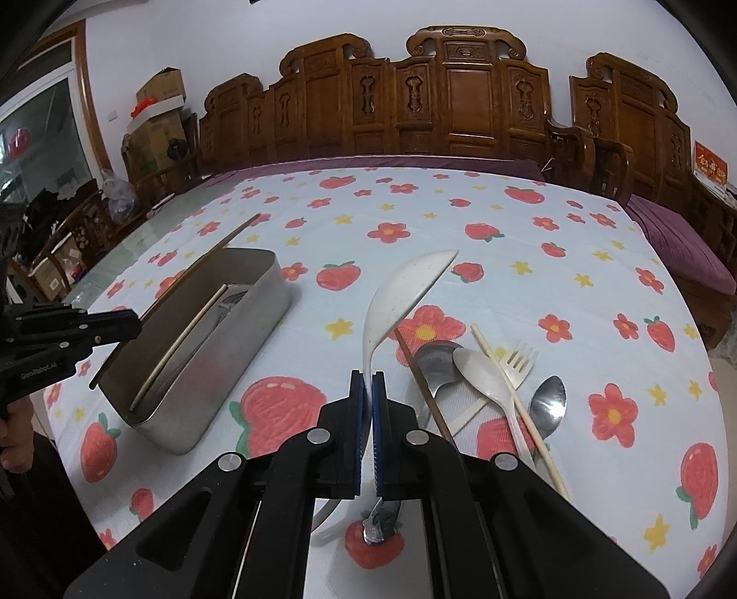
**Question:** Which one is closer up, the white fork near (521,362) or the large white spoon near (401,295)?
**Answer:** large white spoon

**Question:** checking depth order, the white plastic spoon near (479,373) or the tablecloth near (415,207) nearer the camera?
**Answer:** white plastic spoon

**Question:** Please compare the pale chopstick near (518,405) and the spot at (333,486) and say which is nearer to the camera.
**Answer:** spot at (333,486)

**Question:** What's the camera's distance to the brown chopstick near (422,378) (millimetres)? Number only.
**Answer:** 197

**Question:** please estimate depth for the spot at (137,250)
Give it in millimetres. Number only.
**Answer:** 541

